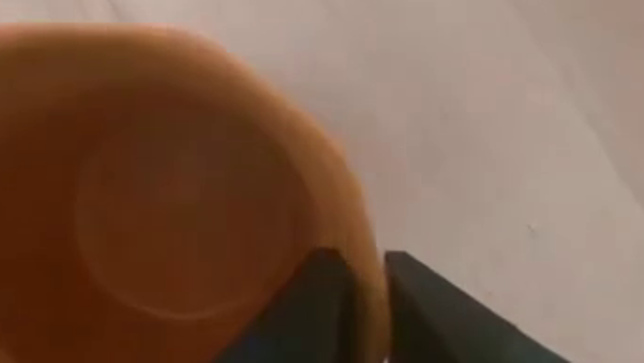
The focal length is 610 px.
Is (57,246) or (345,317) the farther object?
(57,246)

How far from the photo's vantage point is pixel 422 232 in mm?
186

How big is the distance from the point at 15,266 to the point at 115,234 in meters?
0.028

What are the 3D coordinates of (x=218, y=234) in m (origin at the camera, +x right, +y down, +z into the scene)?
(-0.028, 0.014, 0.162)

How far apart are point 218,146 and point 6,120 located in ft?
0.173

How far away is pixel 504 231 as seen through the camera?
0.614 feet

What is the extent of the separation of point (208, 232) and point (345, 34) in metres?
0.070

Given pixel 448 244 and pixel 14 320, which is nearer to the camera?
pixel 14 320

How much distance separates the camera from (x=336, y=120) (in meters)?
0.180

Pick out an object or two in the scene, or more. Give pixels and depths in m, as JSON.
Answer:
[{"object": "brown-orange mug", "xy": [73, 234], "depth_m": 0.155}]

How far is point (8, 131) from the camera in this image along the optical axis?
12.2 cm

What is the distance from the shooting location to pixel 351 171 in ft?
0.581

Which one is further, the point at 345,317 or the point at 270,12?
the point at 270,12

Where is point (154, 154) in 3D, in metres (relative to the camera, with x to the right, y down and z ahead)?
(-0.043, -0.007, 0.155)

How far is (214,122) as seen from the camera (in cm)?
15.6

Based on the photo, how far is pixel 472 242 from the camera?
18.7cm

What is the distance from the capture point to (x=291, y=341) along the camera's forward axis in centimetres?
7.0

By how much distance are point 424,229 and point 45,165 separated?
107 millimetres
